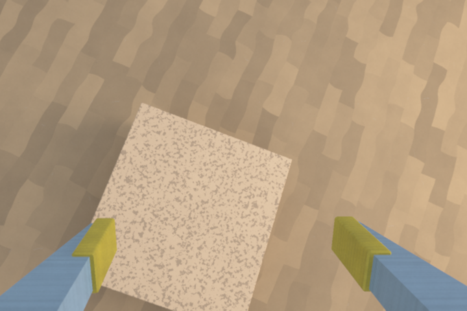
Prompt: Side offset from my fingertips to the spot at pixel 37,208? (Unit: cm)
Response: Maybe 21cm to the left.

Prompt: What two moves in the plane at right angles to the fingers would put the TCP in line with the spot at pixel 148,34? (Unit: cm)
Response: 8cm to the left and 11cm up in the gripper frame.

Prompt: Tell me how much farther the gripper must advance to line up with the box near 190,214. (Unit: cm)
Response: Still 20cm.

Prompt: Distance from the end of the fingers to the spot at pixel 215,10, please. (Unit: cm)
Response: It measures 44cm.

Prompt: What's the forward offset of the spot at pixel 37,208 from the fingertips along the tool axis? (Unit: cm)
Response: About 26cm, forward only.

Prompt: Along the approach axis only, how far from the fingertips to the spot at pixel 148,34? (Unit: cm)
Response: 38cm along the approach axis.

